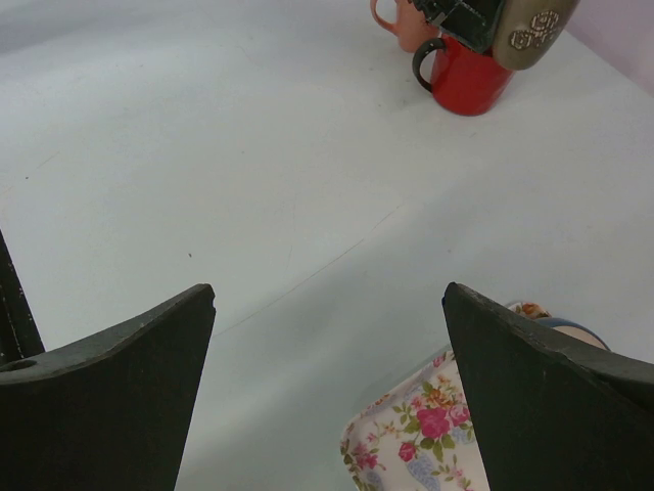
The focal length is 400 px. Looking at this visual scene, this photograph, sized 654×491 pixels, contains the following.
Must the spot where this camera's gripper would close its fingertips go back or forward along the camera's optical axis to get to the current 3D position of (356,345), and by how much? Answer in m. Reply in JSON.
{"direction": "forward", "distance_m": 0.190}

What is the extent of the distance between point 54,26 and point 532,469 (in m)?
0.649

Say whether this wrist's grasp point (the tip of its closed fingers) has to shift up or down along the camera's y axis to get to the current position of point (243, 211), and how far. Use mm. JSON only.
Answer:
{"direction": "up", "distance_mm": 53}

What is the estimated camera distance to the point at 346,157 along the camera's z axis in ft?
1.391

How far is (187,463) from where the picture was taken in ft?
0.971

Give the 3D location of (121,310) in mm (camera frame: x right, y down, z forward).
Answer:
(-182, 54, 343)

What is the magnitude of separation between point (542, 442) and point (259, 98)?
0.446 m

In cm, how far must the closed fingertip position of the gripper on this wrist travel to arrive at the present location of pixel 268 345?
20.4

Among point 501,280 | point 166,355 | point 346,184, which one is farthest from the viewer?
point 346,184

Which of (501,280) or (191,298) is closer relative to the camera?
(191,298)

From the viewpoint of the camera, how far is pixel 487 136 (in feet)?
1.463

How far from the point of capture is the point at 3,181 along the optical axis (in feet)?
1.293

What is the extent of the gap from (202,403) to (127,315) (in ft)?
0.335

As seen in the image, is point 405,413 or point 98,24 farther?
point 98,24

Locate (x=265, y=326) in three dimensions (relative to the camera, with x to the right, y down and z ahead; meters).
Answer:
(-0.057, 0.067, 0.343)

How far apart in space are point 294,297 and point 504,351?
268 mm

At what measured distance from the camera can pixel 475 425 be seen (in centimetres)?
11.9

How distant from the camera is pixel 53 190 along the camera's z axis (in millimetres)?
392

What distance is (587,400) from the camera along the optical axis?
0.068m

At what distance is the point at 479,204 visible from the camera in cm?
40.6

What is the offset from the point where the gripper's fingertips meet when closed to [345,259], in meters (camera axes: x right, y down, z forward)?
(0.015, -0.006, 0.224)

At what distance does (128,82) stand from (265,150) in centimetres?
19.0

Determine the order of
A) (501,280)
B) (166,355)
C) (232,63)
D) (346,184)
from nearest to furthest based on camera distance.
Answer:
(166,355), (501,280), (346,184), (232,63)

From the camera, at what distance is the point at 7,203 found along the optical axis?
384 mm

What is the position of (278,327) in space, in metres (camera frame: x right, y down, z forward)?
(-0.045, 0.068, 0.343)

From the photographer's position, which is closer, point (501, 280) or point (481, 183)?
point (501, 280)

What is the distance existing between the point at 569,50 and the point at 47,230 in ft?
2.104
